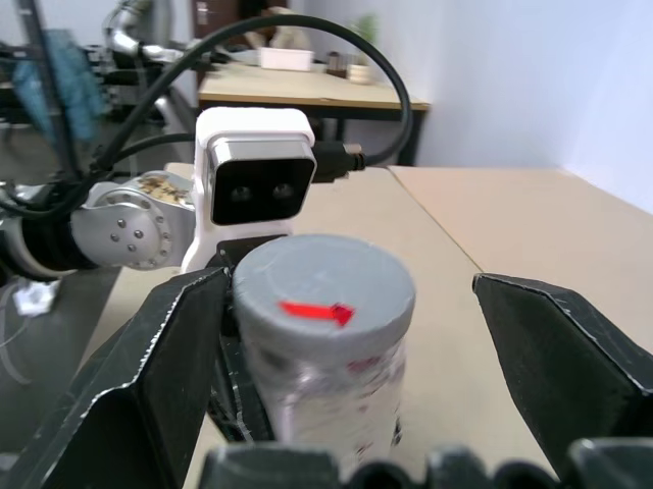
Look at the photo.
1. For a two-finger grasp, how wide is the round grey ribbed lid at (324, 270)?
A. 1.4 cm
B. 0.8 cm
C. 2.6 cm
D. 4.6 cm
D
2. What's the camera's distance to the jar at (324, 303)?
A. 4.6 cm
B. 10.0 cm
B
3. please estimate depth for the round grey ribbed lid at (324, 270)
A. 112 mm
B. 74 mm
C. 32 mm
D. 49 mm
A
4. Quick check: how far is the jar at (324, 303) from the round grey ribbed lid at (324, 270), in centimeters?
1.4 cm
